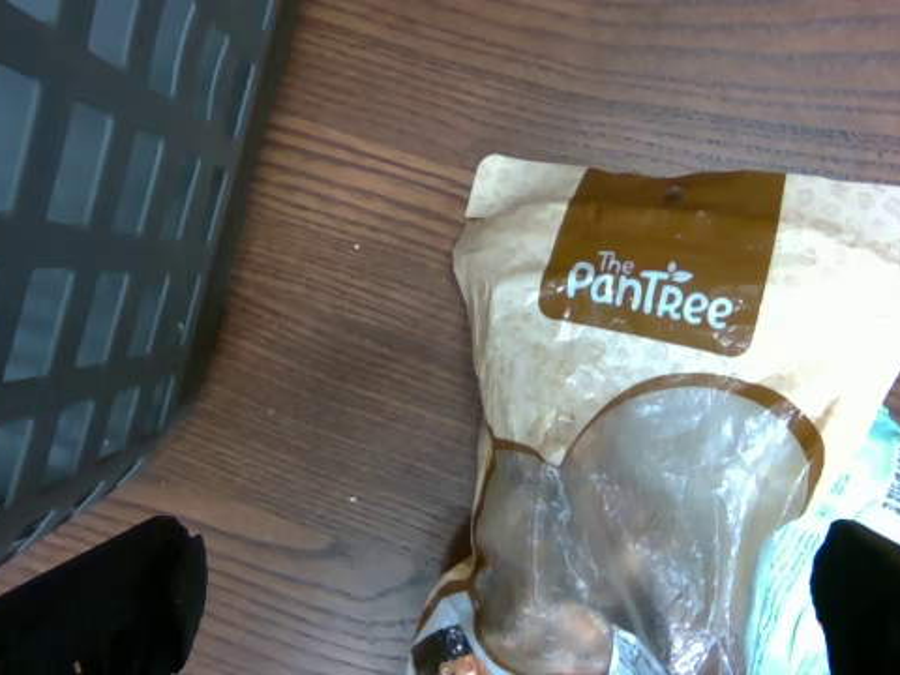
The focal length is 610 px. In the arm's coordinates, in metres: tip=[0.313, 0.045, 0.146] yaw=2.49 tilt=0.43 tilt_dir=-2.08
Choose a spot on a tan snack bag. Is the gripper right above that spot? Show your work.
Tan snack bag: at (696, 306)
Spot straight below the gripper: (507, 429)
Gap right in the image ≈ 0.060 m
Gap up in the image ≈ 0.042 m
Image right, in the arm's axes = (cos(yaw), sin(yaw)) = (cos(2.49), sin(2.49)) = (-0.795, 0.606)
Image up, in the arm's axes = (-sin(yaw), cos(yaw)) = (-0.606, -0.795)
Move = gap right × image right + gap up × image up = 0.060 × (-0.795, 0.606) + 0.042 × (-0.606, -0.795) = (-0.073, 0.003) m
Target = tip + move = (0.313, 0.045) + (-0.073, 0.003) = (0.240, 0.048) m
Length of the move = √((-0.073)² + 0.003²) = 0.073 m
Lined up (within 0.02 m)? 0.073 ≥ 0.02, so no
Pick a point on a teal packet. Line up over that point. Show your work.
Teal packet: at (895, 490)
Spot straight below the gripper: (507, 429)
Gap right in the image ≈ 0.139 m
Gap up in the image ≈ -0.022 m
Image right, in the arm's axes = (cos(yaw), sin(yaw)) = (cos(2.49), sin(2.49)) = (-0.795, 0.606)
Image up, in the arm's axes = (-sin(yaw), cos(yaw)) = (-0.606, -0.795)
Move = gap right × image right + gap up × image up = 0.139 × (-0.795, 0.606) + (-0.022) × (-0.606, -0.795) = (-0.097, 0.102) m
Target = tip + move = (0.313, 0.045) + (-0.097, 0.102) = (0.216, 0.147) m
Length of the move = √((-0.097)² + 0.102²) = 0.141 m
Already lined up (within 0.02 m)? 0.141 ≥ 0.02, so no
